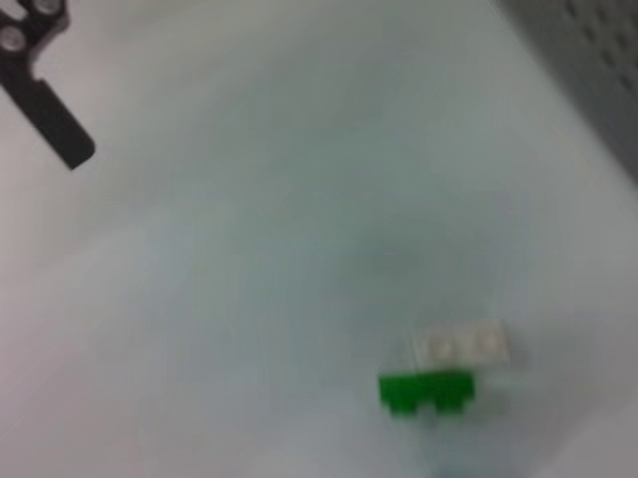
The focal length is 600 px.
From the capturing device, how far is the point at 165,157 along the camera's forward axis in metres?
0.236

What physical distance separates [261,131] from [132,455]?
12.7cm

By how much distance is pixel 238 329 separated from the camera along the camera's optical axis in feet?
0.723

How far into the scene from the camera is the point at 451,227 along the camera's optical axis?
226mm

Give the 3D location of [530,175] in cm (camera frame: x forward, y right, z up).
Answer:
(22.9, 7.8, 2.5)

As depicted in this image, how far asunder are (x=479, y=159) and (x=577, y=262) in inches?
2.04

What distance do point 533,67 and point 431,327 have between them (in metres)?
0.107

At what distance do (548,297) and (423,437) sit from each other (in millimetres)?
67

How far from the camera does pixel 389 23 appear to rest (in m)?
0.245

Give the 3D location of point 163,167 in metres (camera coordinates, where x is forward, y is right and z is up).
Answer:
(0.235, -0.063, 0.029)

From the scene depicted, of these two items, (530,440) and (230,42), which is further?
(230,42)

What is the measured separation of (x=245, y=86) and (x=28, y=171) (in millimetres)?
91

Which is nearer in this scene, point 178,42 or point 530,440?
point 530,440

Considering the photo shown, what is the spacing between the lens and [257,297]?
0.731ft

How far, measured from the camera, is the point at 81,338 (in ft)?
0.727

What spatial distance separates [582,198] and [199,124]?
149 mm

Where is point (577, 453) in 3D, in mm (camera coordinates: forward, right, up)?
(207, 86, -72)

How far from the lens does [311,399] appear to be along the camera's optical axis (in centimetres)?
21.4

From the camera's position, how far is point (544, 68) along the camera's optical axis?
0.737ft

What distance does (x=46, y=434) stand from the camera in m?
0.214
